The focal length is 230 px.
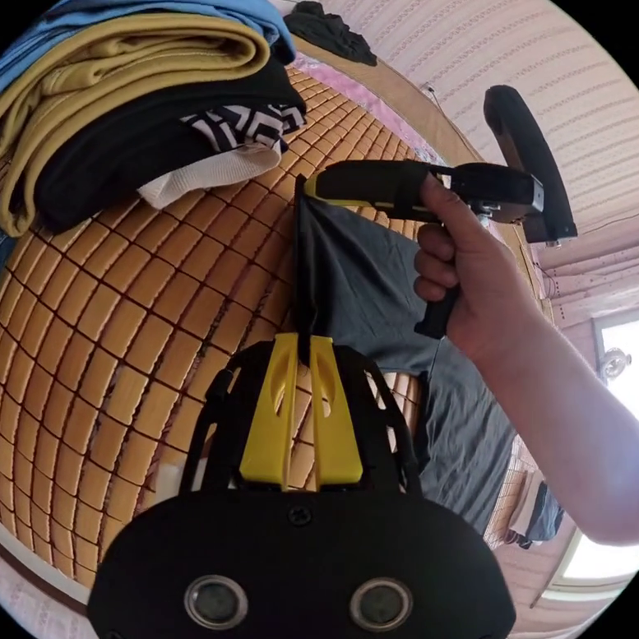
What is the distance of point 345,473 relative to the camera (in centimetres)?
5.9

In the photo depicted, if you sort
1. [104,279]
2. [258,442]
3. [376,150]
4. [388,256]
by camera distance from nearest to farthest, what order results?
1. [258,442]
2. [104,279]
3. [388,256]
4. [376,150]

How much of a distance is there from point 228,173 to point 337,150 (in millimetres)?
230

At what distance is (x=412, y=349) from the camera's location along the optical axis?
30.8cm

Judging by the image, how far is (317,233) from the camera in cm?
25.0

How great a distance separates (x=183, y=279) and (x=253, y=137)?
5.74 inches

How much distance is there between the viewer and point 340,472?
59 mm

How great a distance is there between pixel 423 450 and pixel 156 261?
40.1 cm

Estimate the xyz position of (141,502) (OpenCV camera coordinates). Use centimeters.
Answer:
(-15.0, 15.3, 12.0)

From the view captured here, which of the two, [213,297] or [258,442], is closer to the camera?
[258,442]

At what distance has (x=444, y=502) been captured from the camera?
303mm

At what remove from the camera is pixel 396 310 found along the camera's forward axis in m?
0.299

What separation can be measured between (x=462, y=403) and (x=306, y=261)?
37.9 cm

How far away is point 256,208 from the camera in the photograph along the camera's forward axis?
0.777ft

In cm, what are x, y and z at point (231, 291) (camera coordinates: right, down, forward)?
(-8.1, -2.6, 20.5)

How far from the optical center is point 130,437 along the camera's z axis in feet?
0.434

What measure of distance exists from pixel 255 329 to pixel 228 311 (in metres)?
0.030

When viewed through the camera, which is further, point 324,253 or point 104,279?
point 324,253

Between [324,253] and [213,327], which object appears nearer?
[213,327]

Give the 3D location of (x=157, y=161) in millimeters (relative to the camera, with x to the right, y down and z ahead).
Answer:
(-122, -125, 128)

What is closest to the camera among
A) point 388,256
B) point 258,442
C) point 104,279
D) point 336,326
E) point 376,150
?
point 258,442

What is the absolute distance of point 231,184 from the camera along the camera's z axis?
226 mm

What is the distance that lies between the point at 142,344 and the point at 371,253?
275 mm
